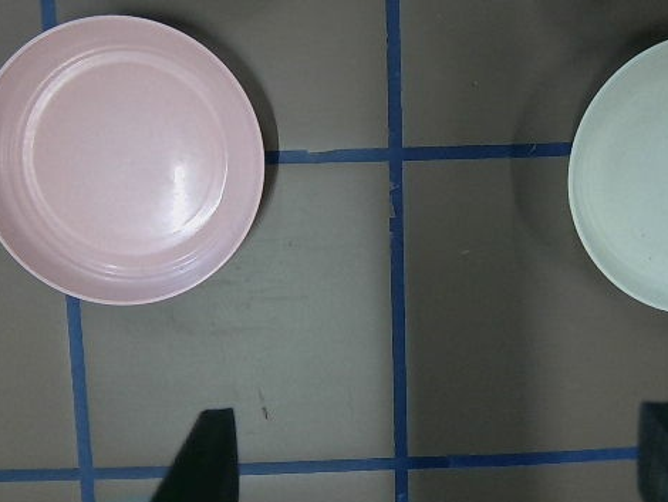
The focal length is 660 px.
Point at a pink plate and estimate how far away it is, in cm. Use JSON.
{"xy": [120, 152], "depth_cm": 47.5}
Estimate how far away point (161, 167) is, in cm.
47.7
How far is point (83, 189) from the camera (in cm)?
47.6
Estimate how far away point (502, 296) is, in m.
0.498
